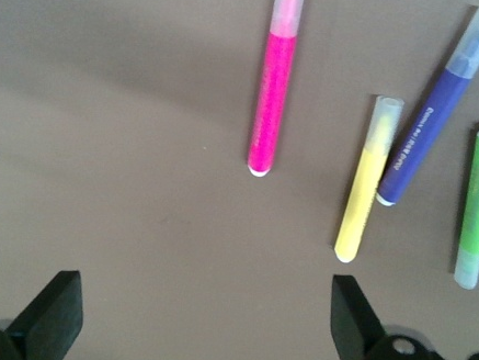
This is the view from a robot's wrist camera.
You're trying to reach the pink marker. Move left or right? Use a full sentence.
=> From the hand's current position, the pink marker is to the right.
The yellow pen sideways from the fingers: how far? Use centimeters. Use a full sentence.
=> The lateral move that lines the hand up with the yellow pen is 9.6 cm right.
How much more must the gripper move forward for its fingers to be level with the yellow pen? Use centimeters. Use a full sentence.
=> The along-axis distance from the fingertips to the yellow pen works out to 11.3 cm.
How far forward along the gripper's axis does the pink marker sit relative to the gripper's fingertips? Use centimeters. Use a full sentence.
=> The axial distance from the jaws to the pink marker is 9.4 cm.
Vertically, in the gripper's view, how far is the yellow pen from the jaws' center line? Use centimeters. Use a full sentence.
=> In the end effector frame, the vertical misalignment between the approach axis and the yellow pen is 2.7 cm up.
